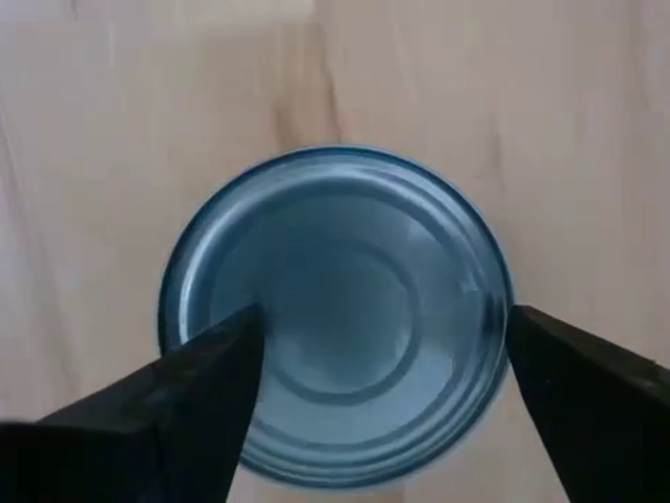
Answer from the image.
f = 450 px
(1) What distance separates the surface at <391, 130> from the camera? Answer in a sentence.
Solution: Judging by eye, the surface at <391, 130> is 13.2cm from the camera.
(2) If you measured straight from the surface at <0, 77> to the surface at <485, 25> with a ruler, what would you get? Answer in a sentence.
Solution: The estimated distance from the surface at <485, 25> to the surface at <0, 77> is 13.8cm.
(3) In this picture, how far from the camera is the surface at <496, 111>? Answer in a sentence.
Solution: The surface at <496, 111> lies at roughly 13.1cm from the camera.
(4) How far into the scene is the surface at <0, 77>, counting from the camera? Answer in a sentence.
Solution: The surface at <0, 77> is at a depth of 13.0cm.
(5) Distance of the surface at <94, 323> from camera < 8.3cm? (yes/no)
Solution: no
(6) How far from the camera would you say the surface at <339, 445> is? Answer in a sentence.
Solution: The surface at <339, 445> appears at a camera distance of 12.0cm.
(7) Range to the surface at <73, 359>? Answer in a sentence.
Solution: The surface at <73, 359> lies at roughly 14.4cm from the camera.
